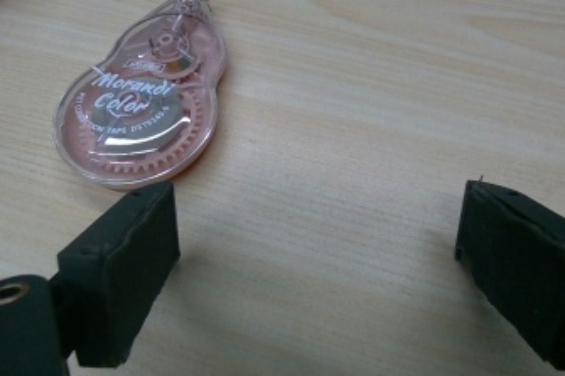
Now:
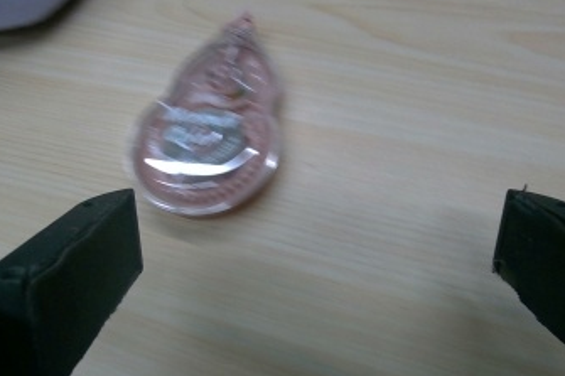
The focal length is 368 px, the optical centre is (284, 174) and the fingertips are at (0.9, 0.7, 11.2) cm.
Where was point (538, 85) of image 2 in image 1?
[496, 70]
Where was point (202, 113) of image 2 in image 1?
[140, 81]
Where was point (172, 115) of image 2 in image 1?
[107, 82]
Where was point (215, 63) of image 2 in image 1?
[159, 31]
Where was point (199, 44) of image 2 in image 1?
[147, 13]
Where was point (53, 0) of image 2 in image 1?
out of view
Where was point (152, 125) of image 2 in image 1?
[84, 92]
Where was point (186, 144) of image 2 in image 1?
[117, 112]
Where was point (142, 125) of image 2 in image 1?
[74, 92]
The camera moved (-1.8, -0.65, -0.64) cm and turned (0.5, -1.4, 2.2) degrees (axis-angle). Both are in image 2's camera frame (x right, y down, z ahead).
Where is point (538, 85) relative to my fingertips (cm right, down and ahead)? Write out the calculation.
Match in image 1: (496, 70)
Lens distortion: small
With the camera's turn undone = (496, 70) rotated by (-0.5, 1.4, -2.2) degrees = (503, 64)
Disparity in x = 503 - 538 = -35 px
Pixels from centre = 503 - 284 = 219 px
Depth = (focal length * move right - pixels from centre * move ahead) / disparity = (368 * (-1.8) - 219 * (-0.64)) / (-35) = (-662.4 - (-140.16)) / (-35) = -522.24 / (-35) = 14.9 cm
Right of the camera ~ 10.4 cm
Down from the camera ~ -3.7 cm
From the fingertips = (right, down, depth) - fingertips = (10.4, -3.7, 14.9) - (0.9, 0.7, 11.2) = (9.5, -4.4, 3.7) cm
Between the fingers? no
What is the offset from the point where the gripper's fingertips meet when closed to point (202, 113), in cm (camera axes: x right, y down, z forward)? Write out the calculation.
Match in image 1: (140, 81)
Lens distortion: small
With the camera's turn undone = (140, 81) rotated by (-0.5, 1.4, -2.2) degrees = (147, 91)
Disparity in x = 147 - 202 = -55 px
Pixels from centre = 147 - 284 = -137 px
Depth = (focal length * move right - pixels from centre * move ahead) / disparity = (368 * (-1.8) - (-137) * (-0.64)) / (-55) = (-662.4 - 87.68) / (-55) = -750.08 / (-55) = 13.6 cm
Right of the camera = (x - centre x) * depth / focal length = (202 - 284) * 13.6 / 368 = -3.0 cm
Down from the camera = (y - centre y) * depth / focal length = (113 - 174) * 13.6 / 368 = -2.3 cm
From the fingertips = (right, down, depth) - fingertips = (-3.0, -2.3, 13.6) - (0.9, 0.7, 11.2) = (-3.9, -3.0, 2.4) cm
Between the fingers? no
